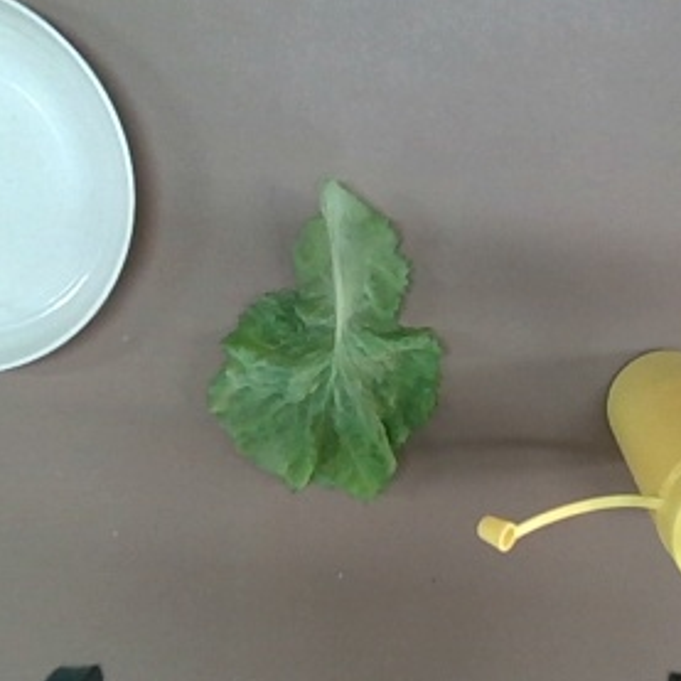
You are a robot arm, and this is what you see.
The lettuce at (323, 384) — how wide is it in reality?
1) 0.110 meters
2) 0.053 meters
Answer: 1)
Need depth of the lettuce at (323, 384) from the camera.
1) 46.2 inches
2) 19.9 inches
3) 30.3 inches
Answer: 2)
